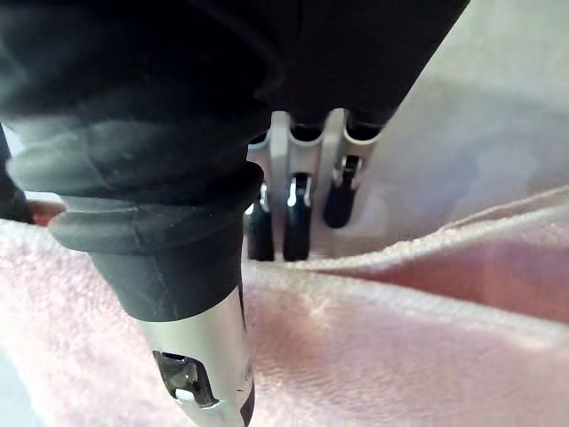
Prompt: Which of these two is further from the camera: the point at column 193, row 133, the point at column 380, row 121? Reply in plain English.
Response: I'd go with the point at column 380, row 121.

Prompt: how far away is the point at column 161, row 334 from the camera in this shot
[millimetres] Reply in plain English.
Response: 69 mm or so.

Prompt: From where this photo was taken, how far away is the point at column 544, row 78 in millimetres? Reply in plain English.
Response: Roughly 133 mm from the viewpoint.

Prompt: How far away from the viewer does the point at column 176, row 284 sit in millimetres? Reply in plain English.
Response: 62 mm or so.

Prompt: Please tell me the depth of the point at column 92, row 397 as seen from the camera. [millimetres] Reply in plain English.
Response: That's 126 mm.

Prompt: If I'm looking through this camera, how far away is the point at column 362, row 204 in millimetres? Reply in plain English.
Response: Its depth is about 137 mm.

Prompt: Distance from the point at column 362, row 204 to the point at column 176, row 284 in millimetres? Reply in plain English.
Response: Just about 103 mm.

